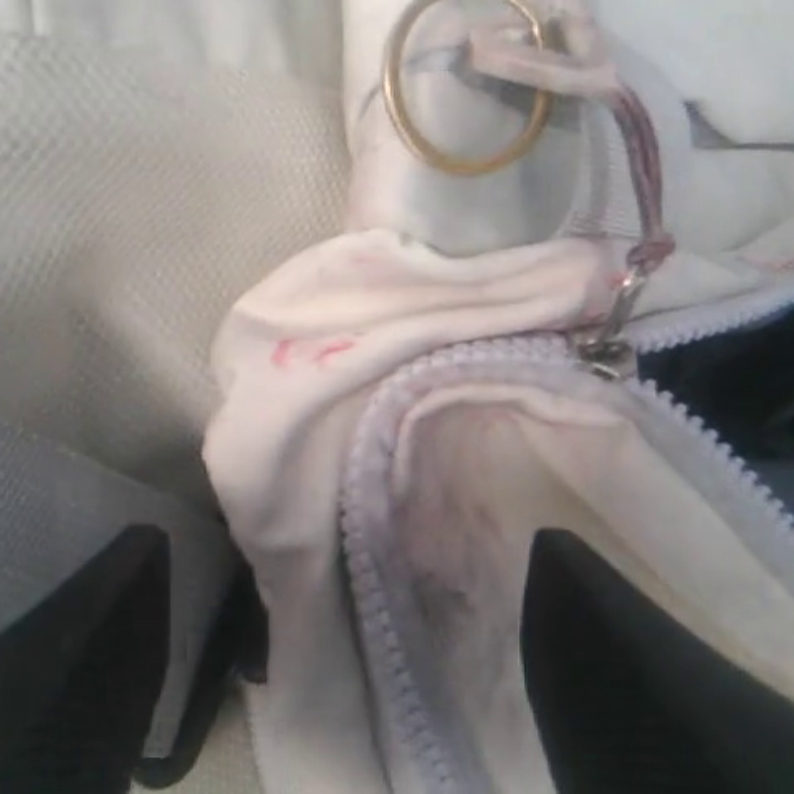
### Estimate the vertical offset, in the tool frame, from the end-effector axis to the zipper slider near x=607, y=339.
up 28mm

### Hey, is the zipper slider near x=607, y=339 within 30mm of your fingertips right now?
nope

